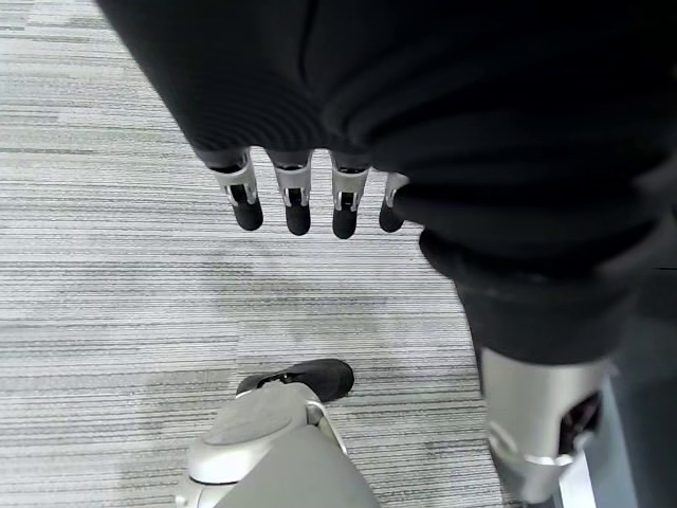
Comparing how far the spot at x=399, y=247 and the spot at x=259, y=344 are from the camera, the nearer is the spot at x=259, y=344.
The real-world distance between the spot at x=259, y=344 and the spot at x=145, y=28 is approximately 53.1 cm.
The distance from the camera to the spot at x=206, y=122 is 7.6 cm.
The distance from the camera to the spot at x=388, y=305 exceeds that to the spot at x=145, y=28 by 55.0 cm.
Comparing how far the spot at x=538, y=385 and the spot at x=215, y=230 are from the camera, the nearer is the spot at x=538, y=385.
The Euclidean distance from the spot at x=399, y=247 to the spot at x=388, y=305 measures 11.7 cm.
